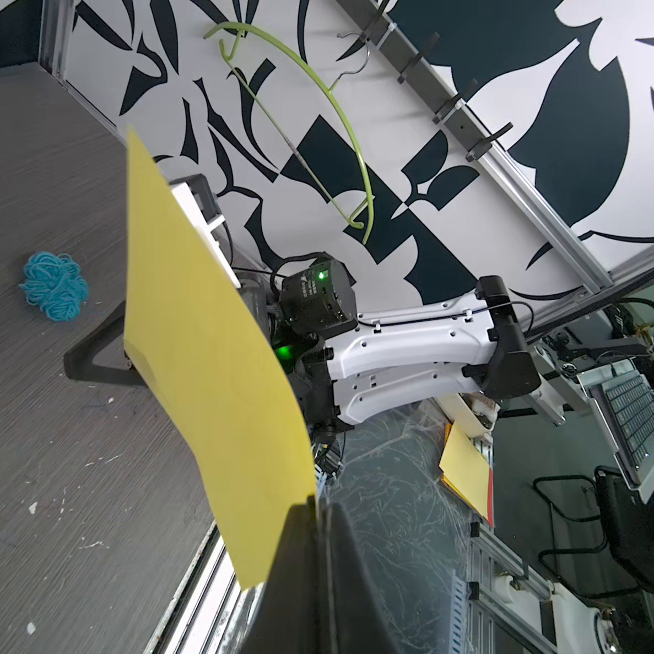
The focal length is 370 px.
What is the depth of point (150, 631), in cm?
42.7
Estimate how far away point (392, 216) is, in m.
0.713
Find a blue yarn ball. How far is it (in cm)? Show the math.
Pixel: (55, 287)
Endpoints: (39, 307), (72, 260)
Apparent span = sqrt((72 - 39)^2 + (307 - 260)^2) = 57 px
True span: about 8.0 cm
Depth = focal length * true span / apparent span = 370 * 8.0 / 57 = 51.9 cm
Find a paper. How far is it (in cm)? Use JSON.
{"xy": [463, 464], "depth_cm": 89.3}
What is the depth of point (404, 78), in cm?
55.6
